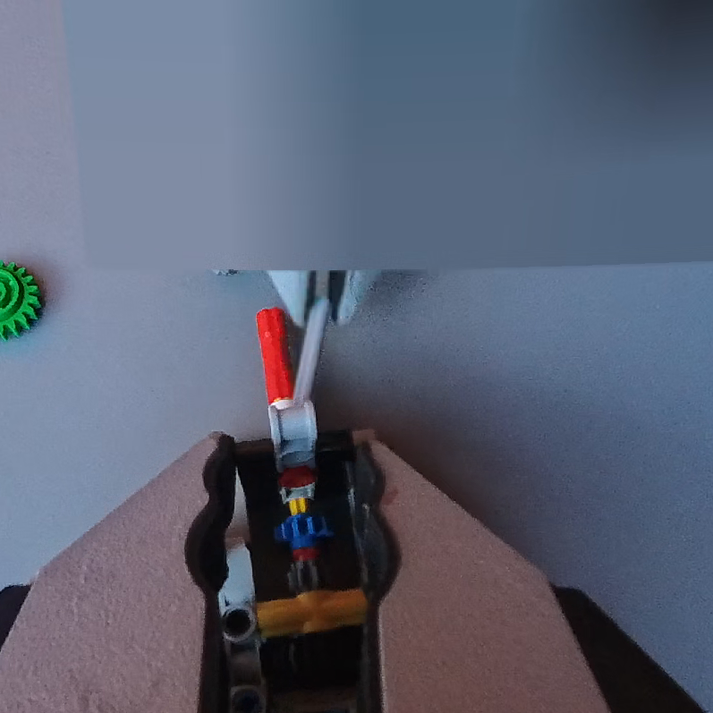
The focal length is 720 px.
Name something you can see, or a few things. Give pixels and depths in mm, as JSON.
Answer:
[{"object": "red rod", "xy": [273, 356], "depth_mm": 176}, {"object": "grey connector", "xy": [296, 424], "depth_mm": 140}]

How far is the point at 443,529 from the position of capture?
104 mm

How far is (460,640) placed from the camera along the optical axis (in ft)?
0.268

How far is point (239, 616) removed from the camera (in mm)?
136

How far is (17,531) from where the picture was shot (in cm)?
16.1

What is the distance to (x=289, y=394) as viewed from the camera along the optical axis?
0.559 ft

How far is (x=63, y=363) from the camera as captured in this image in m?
0.184
